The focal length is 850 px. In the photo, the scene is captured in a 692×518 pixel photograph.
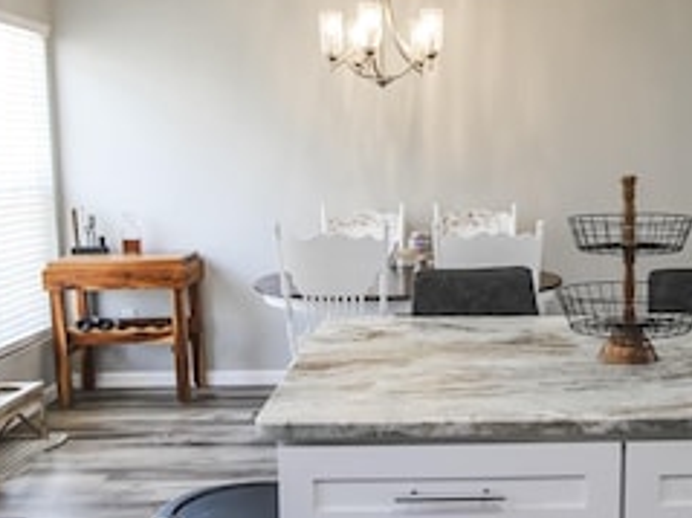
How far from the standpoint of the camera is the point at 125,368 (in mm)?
5190

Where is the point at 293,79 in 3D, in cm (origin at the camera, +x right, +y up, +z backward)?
(-26, 101, -487)

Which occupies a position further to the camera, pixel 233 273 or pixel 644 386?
pixel 233 273

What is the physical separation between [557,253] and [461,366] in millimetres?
3139

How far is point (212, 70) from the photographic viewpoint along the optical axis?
16.1 feet

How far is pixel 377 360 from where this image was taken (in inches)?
75.6

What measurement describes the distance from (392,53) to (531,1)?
0.83 metres

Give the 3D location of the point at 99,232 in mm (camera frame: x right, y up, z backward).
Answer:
(-1371, 150, -5136)

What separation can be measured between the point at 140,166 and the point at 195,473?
202cm

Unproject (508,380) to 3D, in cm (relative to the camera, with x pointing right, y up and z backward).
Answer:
(34, -25, -169)

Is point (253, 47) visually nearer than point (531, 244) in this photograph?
No

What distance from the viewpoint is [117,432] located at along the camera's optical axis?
4.34 meters

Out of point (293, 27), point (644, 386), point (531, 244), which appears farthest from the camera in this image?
point (293, 27)

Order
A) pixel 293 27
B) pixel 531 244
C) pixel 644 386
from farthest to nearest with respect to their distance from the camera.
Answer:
pixel 293 27, pixel 531 244, pixel 644 386

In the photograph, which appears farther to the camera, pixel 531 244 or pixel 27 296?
pixel 27 296

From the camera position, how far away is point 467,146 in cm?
478

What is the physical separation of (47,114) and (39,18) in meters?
0.52

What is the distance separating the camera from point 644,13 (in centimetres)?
454

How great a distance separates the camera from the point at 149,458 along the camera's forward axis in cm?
395

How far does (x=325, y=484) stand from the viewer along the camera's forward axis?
1.51 meters

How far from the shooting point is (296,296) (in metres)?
4.01

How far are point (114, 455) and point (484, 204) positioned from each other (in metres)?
2.32

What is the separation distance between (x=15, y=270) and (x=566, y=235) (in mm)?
2970
